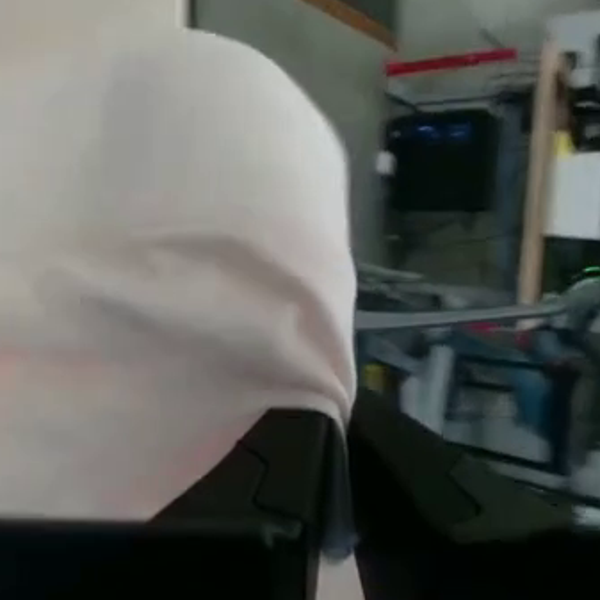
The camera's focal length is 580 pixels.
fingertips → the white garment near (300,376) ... 12 millimeters
